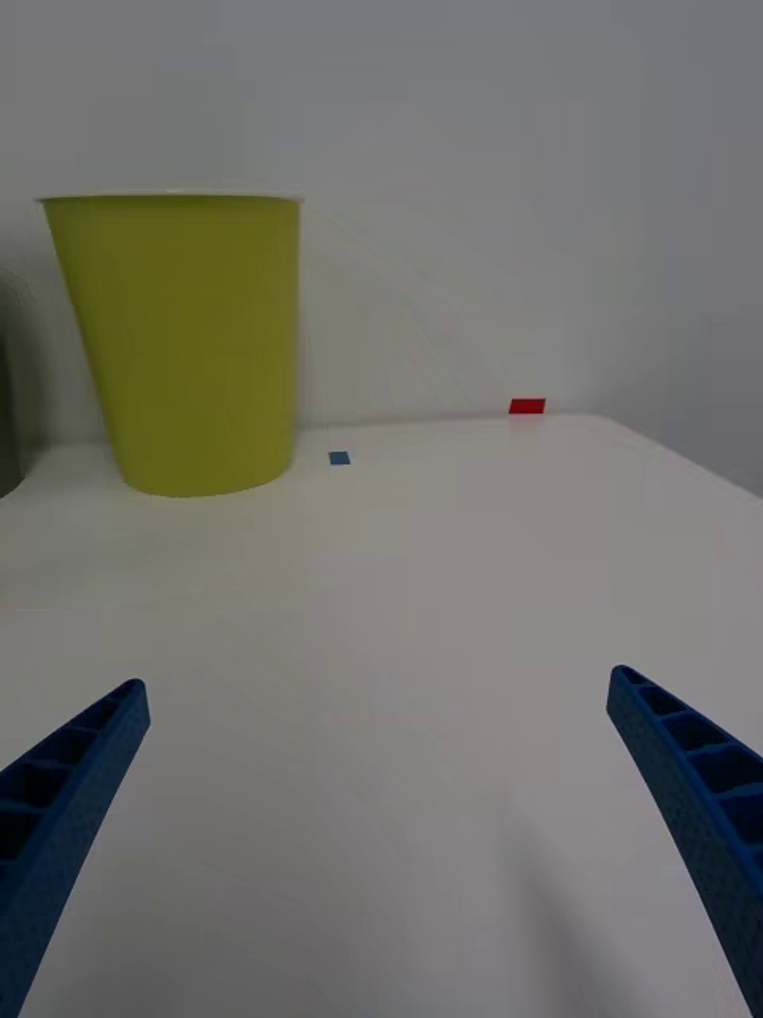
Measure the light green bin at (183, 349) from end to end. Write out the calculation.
True size ≈ 22.9 cm
Edges: (170, 194), (170, 497)
Size in pixels = 497 − 194 = 303 px
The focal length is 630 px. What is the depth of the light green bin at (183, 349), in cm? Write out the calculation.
Depth = focal length × true size / size in pixels = 630 × 22.9 / 303 = 47.6 cm
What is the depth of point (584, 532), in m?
0.460
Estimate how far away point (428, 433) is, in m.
0.672
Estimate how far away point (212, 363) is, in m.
0.475
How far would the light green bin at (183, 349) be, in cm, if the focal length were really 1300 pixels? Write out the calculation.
Depth = focal length × true size / size in pixels = 1300 × 22.9 / 303 = 98.3 cm
